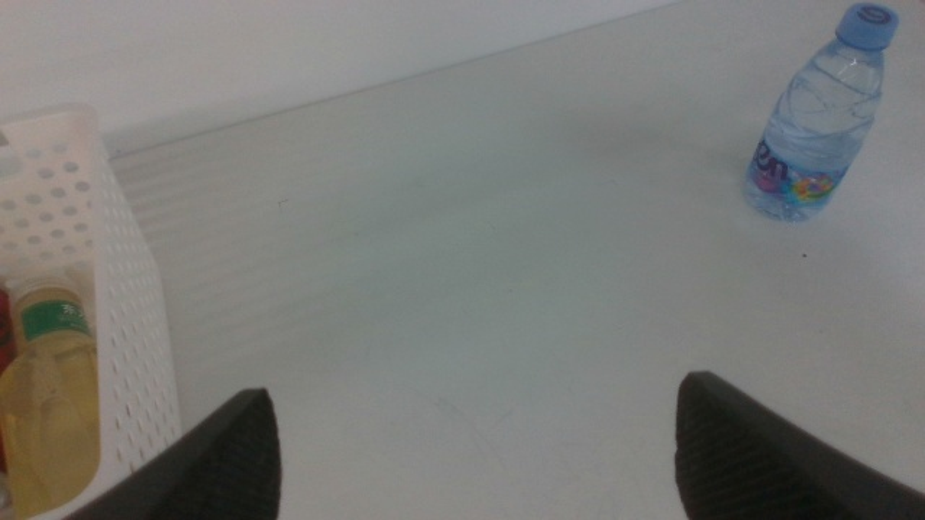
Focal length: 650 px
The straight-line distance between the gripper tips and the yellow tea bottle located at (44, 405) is 0.33 m.
